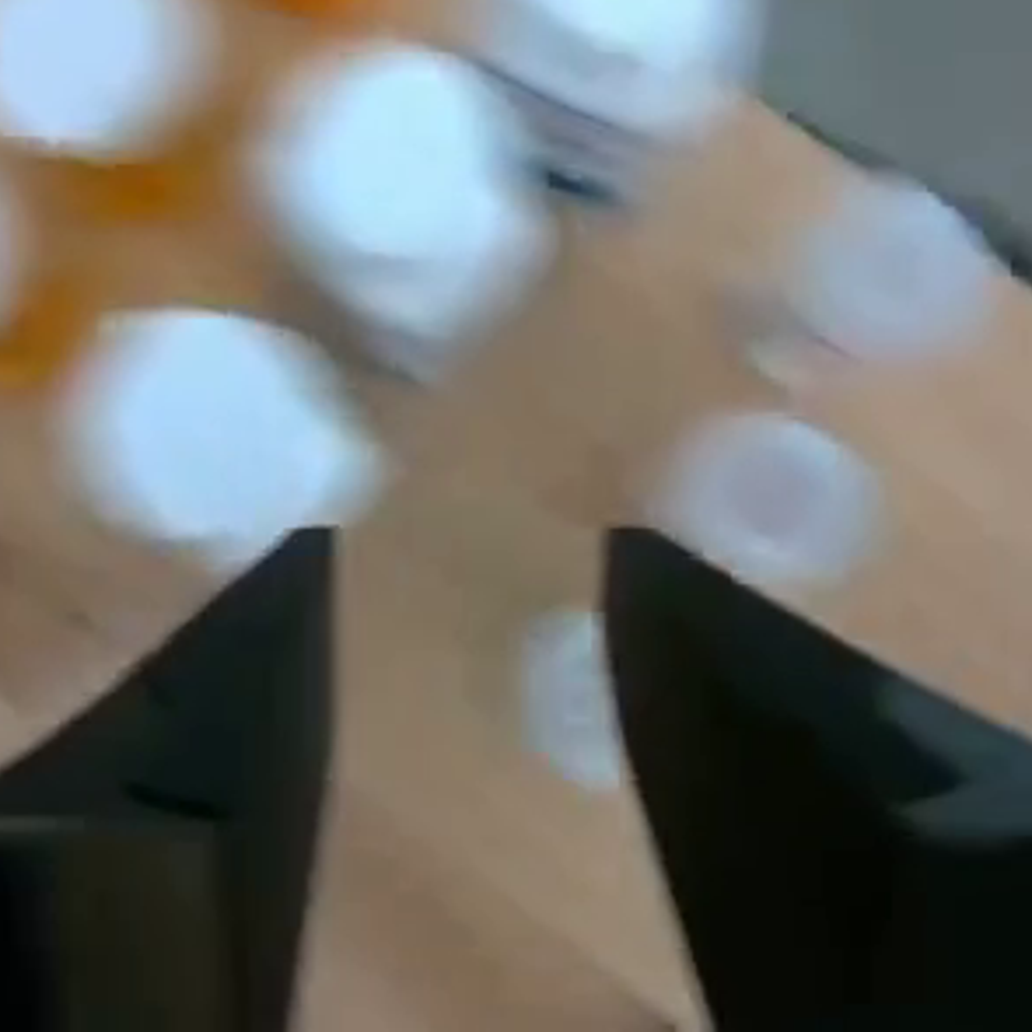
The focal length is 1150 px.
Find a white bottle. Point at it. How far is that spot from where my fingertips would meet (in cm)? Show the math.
Where the fingertips would meet: pixel (499, 599), depth: about 10.9 cm
White bottle: pixel (390, 173), depth: about 19.6 cm
Forward = object depth - fingertip depth = 19.6 - 10.9 = 8.7 cm
Right of the fingertips: about -1.0 cm
Down from the fingertips: about -5.8 cm
Straight-line distance = sqrt(forward^2 + right^2 + down^2) = sqrt(8.7^2 + (-1.0)^2 + (-5.8)^2) = 10.5 cm
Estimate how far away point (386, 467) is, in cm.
27.4
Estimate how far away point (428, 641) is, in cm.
26.9
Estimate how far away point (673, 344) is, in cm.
27.9
